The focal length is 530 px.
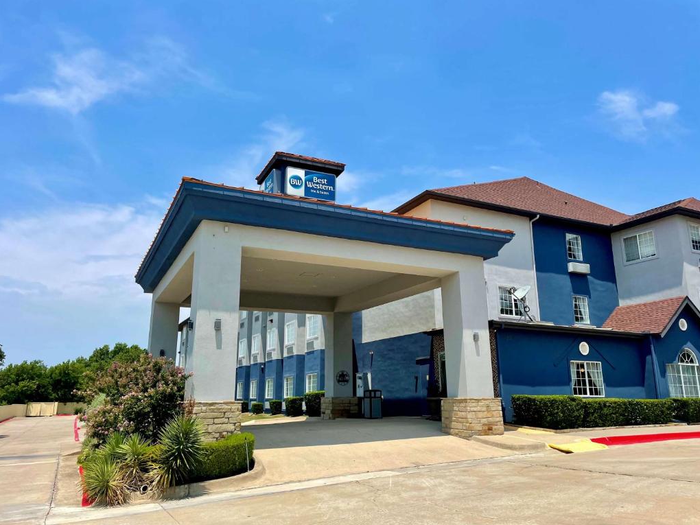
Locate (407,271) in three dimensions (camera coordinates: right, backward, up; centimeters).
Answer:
(186, -1708, -29)

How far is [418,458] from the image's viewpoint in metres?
13.6

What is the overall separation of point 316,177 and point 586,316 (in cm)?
1756

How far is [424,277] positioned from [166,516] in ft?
39.4

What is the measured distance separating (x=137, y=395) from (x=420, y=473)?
6511 mm

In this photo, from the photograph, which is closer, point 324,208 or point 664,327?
point 324,208

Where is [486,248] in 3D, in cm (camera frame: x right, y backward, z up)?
(453, -1762, 48)

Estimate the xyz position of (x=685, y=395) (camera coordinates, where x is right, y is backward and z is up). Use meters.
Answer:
(15.40, -24.46, -6.11)

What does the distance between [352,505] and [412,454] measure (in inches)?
213

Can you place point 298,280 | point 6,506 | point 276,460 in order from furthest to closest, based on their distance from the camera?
1. point 298,280
2. point 276,460
3. point 6,506

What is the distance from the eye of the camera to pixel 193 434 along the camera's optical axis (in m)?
10.7

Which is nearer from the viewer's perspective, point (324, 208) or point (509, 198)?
point (324, 208)

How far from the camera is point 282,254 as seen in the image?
48.8ft

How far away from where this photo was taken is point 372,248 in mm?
15953

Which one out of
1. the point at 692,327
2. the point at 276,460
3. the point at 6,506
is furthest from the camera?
the point at 692,327

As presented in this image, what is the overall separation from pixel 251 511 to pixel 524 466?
6.68 metres

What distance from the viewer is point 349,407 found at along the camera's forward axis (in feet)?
79.6

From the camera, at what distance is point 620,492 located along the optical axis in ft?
28.8

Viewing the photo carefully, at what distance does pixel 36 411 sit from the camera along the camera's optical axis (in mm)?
53102

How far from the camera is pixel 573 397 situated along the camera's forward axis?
1863cm

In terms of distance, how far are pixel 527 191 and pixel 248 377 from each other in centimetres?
2879

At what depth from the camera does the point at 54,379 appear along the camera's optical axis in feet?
184

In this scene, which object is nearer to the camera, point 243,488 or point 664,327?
point 243,488
